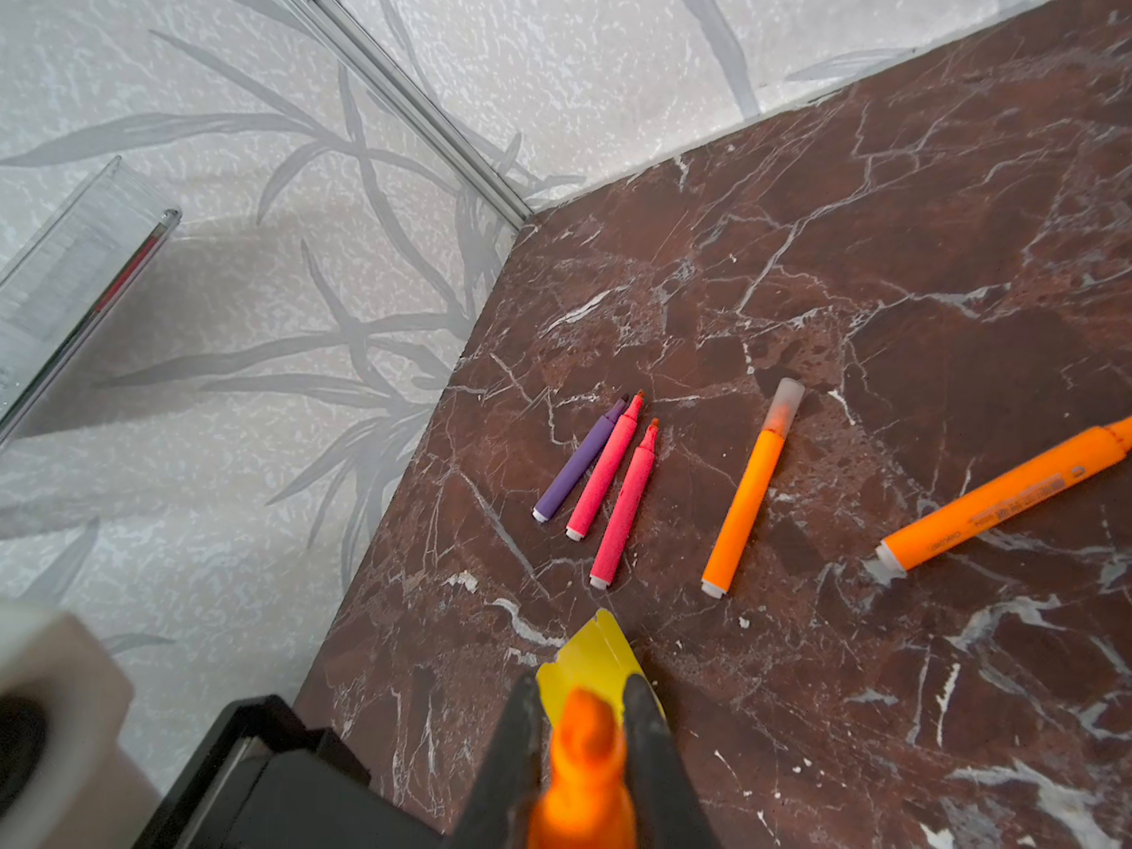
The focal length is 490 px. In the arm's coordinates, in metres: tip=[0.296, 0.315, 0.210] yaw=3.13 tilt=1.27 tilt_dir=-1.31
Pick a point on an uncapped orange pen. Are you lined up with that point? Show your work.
Uncapped orange pen: pixel (1022, 496)
Going straight down, the gripper lands at: (568, 696)
Offset right in the picture: about 0.096 m
Offset up in the picture: about 0.087 m
Picture right, in the arm's axes = (cos(yaw), sin(yaw)) = (cos(3.13), sin(3.13)) = (-1.000, 0.012)
Picture up, in the arm's axes = (-sin(yaw), cos(yaw)) = (-0.012, -1.000)
Move = offset right * picture right + offset up * picture up = 0.096 * (-1.000, 0.012) + 0.087 * (-0.012, -1.000) = (-0.097, -0.086) m
New position = tip + move = (0.296, 0.315) + (-0.097, -0.086) = (0.199, 0.229) m
Length of the move = sqrt((-0.097)^2 + (-0.086)^2) = 0.130 m
Lined up (within 0.02 m)? 0.130 >= 0.02, so no
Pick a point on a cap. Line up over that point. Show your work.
Cap: pixel (784, 405)
Going straight down, the gripper lands at: (568, 696)
Offset right in the picture: about 0.018 m
Offset up in the picture: about 0.178 m
Picture right, in the arm's axes = (cos(yaw), sin(yaw)) = (cos(3.13), sin(3.13)) = (-1.000, 0.012)
Picture up, in the arm's axes = (-sin(yaw), cos(yaw)) = (-0.012, -1.000)
Move = offset right * picture right + offset up * picture up = 0.018 * (-1.000, 0.012) + 0.178 * (-0.012, -1.000) = (-0.020, -0.178) m
New position = tip + move = (0.296, 0.315) + (-0.020, -0.178) = (0.276, 0.137) m
Length of the move = sqrt((-0.020)^2 + (-0.178)^2) = 0.179 m
Already lined up (within 0.02 m)? 0.179 >= 0.02, so no
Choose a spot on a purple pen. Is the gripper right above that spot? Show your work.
Purple pen: pixel (579, 463)
Going straight down, the gripper lands at: (568, 696)
Offset right in the picture: about -0.146 m (as if seen from straight overhead; perspective puts the point's pixel right of the landing spot)
Offset up in the picture: about 0.211 m
Picture right, in the arm's axes = (cos(yaw), sin(yaw)) = (cos(3.13), sin(3.13)) = (-1.000, 0.012)
Picture up, in the arm's axes = (-sin(yaw), cos(yaw)) = (-0.012, -1.000)
Move = offset right * picture right + offset up * picture up = -0.146 * (-1.000, 0.012) + 0.211 * (-0.012, -1.000) = (0.143, -0.213) m
New position = tip + move = (0.296, 0.315) + (0.143, -0.213) = (0.439, 0.102) m
Length of the move = sqrt(0.143^2 + (-0.213)^2) = 0.257 m
Lined up (within 0.02 m)? 0.257 >= 0.02, so no
